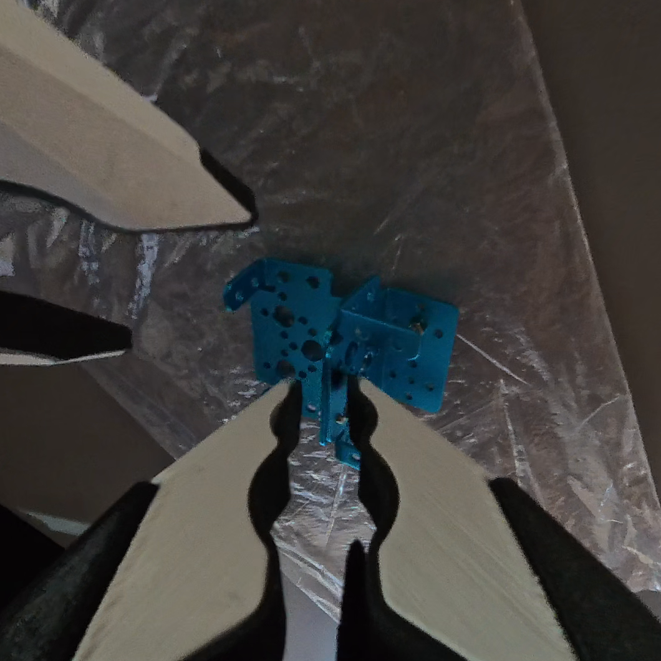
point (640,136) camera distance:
139 millimeters
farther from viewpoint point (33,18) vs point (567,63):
point (567,63)
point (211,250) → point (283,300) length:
28 millimeters
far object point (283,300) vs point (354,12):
point (283,300)
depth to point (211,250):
169 millimeters
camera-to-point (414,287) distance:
165 millimeters
